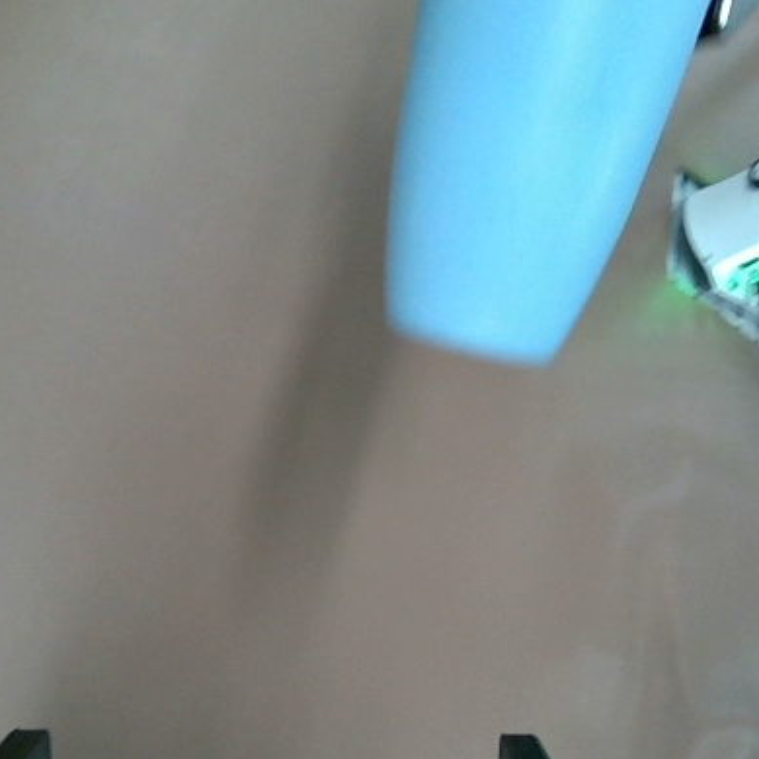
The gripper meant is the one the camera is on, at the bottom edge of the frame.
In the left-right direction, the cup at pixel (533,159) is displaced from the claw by 2.2in to the right.
